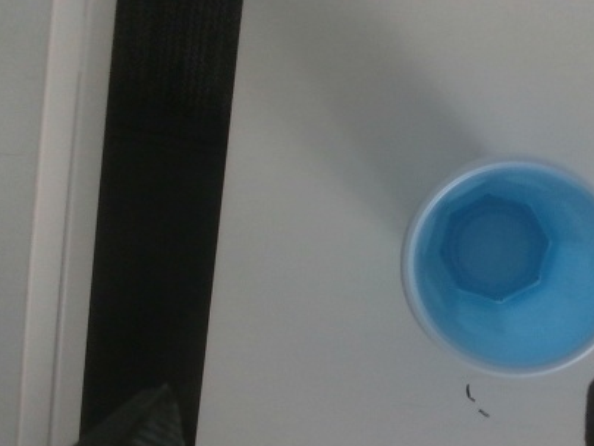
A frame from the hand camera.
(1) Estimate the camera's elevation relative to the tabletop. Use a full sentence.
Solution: The camera is 0.295 m above the tabletop.
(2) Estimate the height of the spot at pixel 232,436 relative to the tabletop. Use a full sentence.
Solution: Relative to the tabletop, the height of the spot at pixel 232,436 is 0.000 m.
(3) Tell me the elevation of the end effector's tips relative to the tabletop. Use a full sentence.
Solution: The tool tip's height over the tabletop is 0.177 m.
